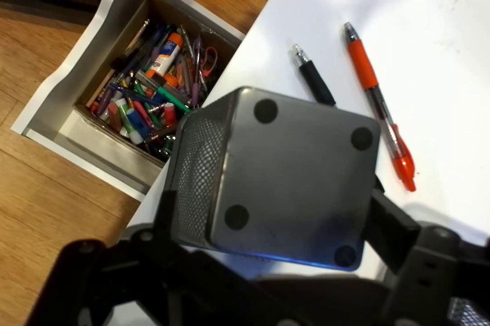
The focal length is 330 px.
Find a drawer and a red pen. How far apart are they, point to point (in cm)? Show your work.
Drawer: pixel (54, 122), depth: about 55.9 cm
Red pen: pixel (402, 160), depth: about 26.7 cm
Offset in the image plane: about 41.7 cm
Depth offset = 55.9 - 26.7 = 29.2 cm
Distance = sqrt(offset in the image plane^2 + depth offset^2) = sqrt(41.7^2 + 29.2^2) = 50.9 cm
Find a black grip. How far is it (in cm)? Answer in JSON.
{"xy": [321, 94], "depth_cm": 25.6}
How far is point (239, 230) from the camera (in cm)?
13.0
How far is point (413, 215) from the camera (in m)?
0.275
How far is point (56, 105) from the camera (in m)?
0.539
